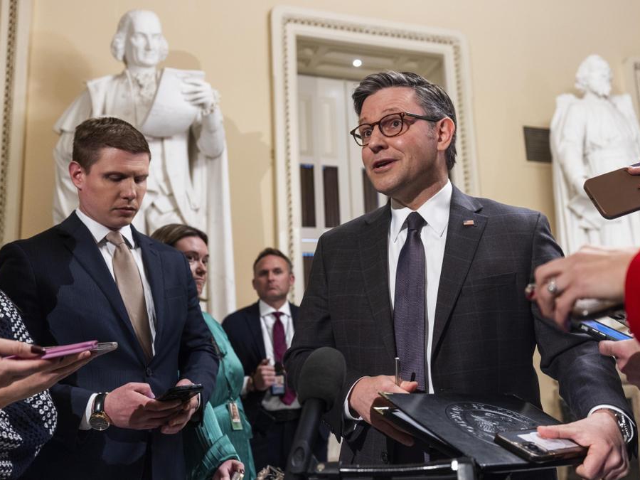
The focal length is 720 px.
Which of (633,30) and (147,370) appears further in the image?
(633,30)

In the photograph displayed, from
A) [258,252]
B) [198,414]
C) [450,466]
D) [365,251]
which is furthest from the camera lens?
[258,252]

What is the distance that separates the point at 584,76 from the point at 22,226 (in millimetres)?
5366

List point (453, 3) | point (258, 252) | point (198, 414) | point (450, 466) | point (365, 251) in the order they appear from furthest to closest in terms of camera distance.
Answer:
point (453, 3) > point (258, 252) > point (198, 414) > point (365, 251) > point (450, 466)

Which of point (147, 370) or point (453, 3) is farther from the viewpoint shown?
point (453, 3)

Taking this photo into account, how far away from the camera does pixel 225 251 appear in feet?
17.6

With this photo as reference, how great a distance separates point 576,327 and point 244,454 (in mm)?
2548

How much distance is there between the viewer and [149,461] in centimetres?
244

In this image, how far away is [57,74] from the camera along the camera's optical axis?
5.97 meters

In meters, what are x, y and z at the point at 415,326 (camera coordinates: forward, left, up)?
(1.99, -0.27, -0.24)

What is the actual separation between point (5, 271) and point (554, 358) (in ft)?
5.75

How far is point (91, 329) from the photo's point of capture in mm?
2373

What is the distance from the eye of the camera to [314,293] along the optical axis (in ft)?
7.48

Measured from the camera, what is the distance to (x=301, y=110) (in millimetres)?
7400

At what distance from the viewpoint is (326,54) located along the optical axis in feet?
23.7

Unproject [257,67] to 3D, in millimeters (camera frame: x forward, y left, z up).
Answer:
(6596, 566, 1578)

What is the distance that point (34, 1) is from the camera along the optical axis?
6.04 metres

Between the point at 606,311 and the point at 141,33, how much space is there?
189 inches

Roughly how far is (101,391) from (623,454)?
1640 mm

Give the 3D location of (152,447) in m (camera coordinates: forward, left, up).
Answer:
(2.44, 0.56, -0.70)

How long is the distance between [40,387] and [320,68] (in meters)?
6.09

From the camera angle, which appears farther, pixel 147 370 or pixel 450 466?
pixel 147 370

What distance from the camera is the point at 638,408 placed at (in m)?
5.64
